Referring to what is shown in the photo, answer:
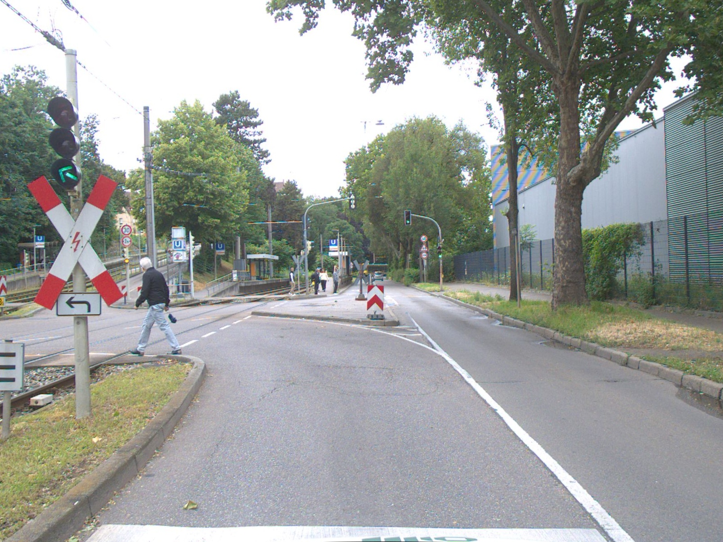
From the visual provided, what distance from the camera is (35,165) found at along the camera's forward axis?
75.0 meters

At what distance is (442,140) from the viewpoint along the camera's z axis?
7788 cm

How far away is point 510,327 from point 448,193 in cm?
5195

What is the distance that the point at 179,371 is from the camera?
10.7 m

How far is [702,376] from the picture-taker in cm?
993

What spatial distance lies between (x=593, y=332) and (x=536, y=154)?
15.0 meters

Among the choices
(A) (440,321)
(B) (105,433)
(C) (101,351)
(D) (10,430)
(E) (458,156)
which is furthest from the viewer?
(E) (458,156)

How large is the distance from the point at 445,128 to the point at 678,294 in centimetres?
5513

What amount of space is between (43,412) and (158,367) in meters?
3.72

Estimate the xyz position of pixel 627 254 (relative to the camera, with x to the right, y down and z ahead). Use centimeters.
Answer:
(938, -56, 2548)

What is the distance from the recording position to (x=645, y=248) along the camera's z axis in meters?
23.8

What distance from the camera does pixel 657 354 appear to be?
1210 centimetres

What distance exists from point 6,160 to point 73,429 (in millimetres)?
72693

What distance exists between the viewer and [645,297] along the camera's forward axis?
75.7ft

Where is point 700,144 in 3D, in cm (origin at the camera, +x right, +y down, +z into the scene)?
(1215, -431, 2577)

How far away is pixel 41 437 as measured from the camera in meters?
6.47

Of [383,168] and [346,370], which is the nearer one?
[346,370]

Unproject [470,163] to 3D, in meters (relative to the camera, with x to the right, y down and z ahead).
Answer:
(10.91, -10.24, 72.49)

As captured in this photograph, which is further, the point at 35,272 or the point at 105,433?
the point at 35,272

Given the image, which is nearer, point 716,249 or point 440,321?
point 716,249

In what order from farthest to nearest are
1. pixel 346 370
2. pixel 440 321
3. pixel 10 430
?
1. pixel 440 321
2. pixel 346 370
3. pixel 10 430

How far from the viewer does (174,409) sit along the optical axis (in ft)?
24.3

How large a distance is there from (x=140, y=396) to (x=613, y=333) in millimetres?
10202
